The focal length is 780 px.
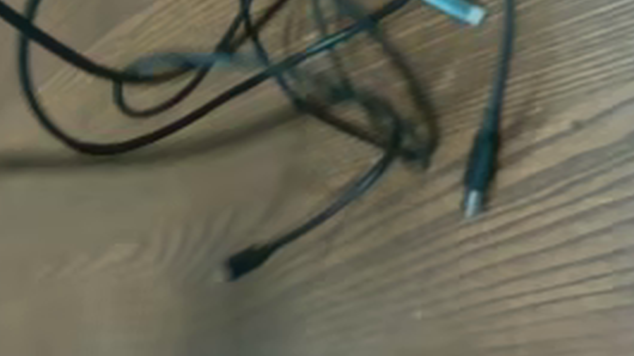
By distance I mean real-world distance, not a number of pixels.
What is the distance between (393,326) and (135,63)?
29.3cm

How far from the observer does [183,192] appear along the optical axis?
21.90 inches

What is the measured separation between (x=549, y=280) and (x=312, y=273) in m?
0.159

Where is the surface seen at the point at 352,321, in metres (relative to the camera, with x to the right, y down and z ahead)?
(0.020, 0.082, 0.444)

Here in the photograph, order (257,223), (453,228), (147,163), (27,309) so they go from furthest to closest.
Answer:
(27,309)
(147,163)
(257,223)
(453,228)

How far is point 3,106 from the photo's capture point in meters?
0.784

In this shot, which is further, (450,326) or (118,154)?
(118,154)

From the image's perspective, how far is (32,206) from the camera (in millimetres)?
766

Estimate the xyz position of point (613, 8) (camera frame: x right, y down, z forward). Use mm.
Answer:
(117, -67, 309)

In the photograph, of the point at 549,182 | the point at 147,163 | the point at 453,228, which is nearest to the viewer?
the point at 549,182

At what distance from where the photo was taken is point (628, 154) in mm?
313

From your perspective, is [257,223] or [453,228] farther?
[257,223]

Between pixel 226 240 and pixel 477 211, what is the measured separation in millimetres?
209

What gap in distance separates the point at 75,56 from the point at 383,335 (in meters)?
0.380

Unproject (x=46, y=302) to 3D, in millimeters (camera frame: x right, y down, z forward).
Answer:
(-271, 125, 772)

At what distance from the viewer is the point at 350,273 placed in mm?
441

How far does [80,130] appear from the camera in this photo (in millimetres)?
663

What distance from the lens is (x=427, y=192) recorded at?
39.2cm

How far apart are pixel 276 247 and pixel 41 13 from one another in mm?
355

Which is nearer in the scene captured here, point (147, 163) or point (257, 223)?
point (257, 223)

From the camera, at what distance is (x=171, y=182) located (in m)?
0.569

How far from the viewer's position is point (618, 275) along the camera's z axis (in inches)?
12.76

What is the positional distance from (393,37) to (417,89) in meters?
0.031
